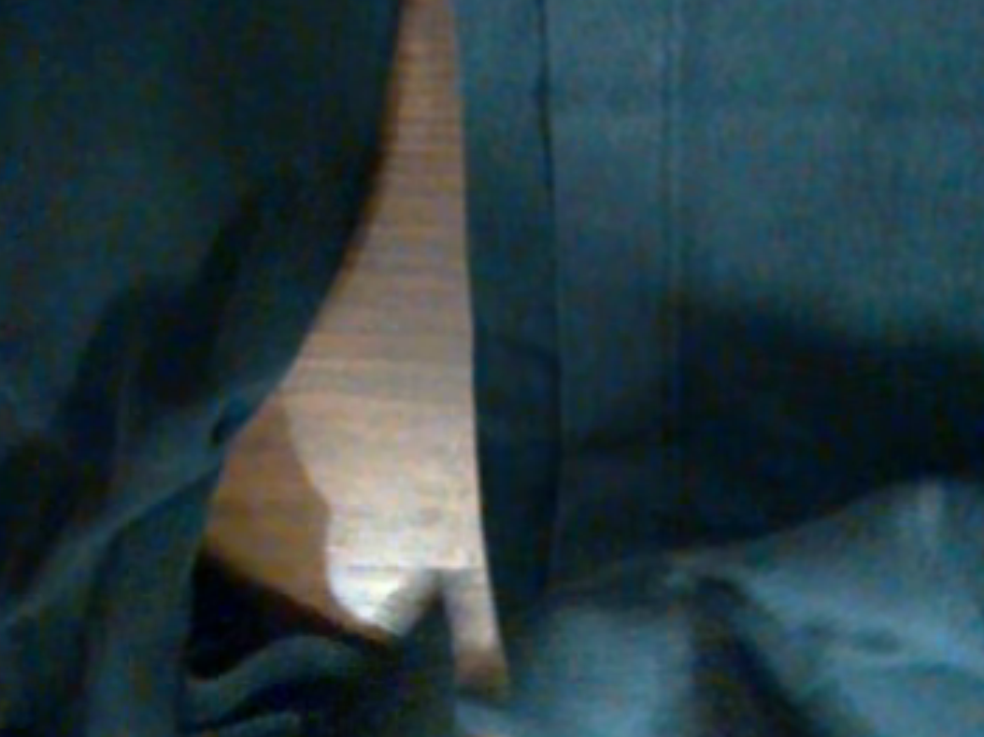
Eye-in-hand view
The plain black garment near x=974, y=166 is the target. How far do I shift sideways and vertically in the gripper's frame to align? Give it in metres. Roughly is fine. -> 0.07 m right, 0.02 m up
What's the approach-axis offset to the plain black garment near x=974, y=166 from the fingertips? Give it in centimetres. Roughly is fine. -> around 8 cm
